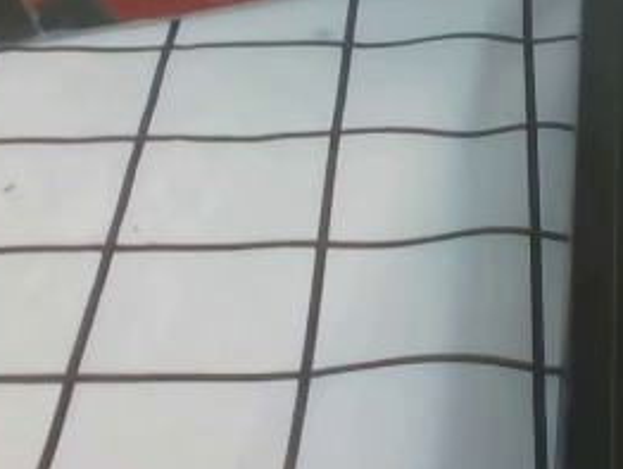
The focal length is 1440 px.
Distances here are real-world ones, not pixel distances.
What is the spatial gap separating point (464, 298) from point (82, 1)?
0.162 meters

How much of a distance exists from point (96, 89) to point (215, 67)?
3.0 centimetres

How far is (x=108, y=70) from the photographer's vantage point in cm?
38.3

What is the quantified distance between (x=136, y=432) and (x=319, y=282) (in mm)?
52

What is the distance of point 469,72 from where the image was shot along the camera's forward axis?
0.363 meters

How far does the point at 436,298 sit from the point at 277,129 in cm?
7.4

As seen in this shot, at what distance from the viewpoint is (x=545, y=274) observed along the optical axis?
303mm

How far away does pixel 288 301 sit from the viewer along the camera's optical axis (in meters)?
0.309

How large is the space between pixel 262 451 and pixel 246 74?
0.126 m

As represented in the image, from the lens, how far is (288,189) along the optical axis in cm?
33.7

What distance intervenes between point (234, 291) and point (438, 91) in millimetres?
81

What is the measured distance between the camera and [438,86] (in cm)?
36.0

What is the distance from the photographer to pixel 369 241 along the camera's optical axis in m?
0.319

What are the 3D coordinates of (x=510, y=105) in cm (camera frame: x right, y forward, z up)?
(4.8, 35.0, 3.2)

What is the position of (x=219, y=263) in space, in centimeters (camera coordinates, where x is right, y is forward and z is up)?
(-2.0, 32.1, -0.6)

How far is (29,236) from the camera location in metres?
0.335

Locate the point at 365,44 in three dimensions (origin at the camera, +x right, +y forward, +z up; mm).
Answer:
(14, 380, 50)

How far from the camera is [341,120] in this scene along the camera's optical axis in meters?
0.354
